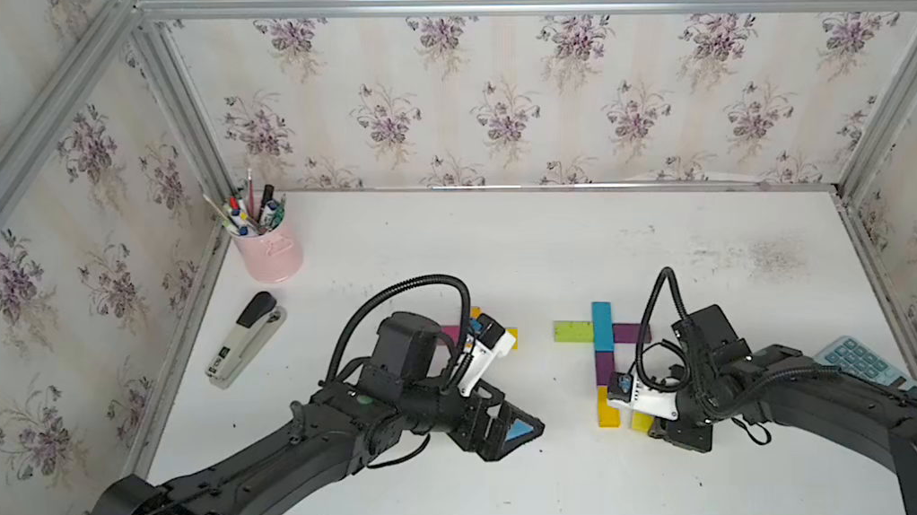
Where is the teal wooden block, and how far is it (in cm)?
(601, 313), 105.7 cm
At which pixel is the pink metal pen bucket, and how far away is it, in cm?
(276, 255), 104.7 cm
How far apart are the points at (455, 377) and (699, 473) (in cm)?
37.0
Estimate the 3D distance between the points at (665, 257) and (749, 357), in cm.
45.1
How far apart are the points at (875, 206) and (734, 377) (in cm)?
72.9
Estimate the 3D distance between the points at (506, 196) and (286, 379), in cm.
51.7
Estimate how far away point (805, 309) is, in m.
1.08
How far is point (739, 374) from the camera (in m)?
0.67
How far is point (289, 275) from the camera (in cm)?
111.1
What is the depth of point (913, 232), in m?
1.11
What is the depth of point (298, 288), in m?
1.11
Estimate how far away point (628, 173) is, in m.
1.27
